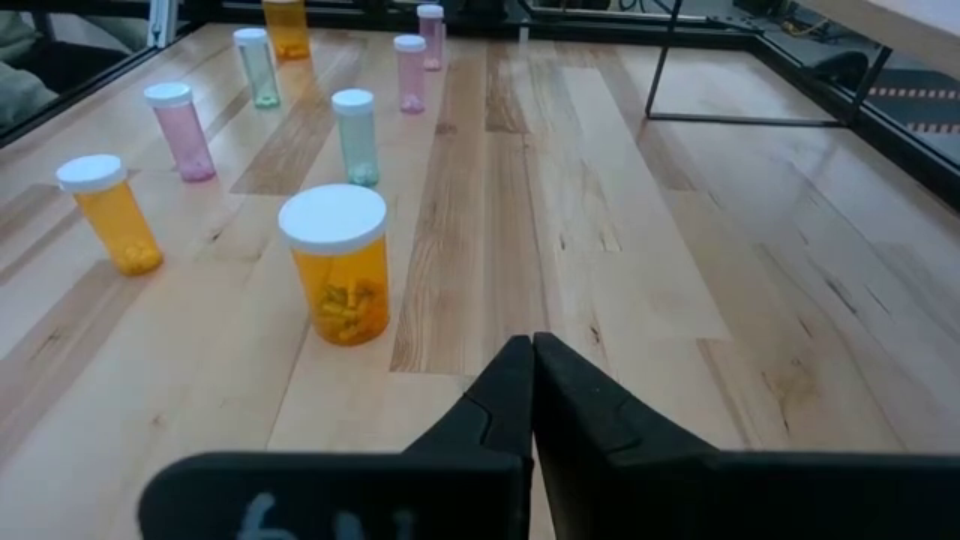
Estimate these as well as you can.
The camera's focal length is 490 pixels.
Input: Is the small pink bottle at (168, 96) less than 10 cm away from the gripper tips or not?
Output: no
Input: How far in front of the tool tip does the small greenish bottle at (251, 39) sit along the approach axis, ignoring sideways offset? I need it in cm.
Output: about 34.6 cm
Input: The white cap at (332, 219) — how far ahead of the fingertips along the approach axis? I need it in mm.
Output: about 103 mm
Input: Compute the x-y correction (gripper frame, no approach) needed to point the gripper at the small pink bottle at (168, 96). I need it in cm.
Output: 21.2 cm left, then 5.2 cm up
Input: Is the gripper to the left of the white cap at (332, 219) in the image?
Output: no
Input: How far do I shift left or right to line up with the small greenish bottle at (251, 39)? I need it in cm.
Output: 20.8 cm left
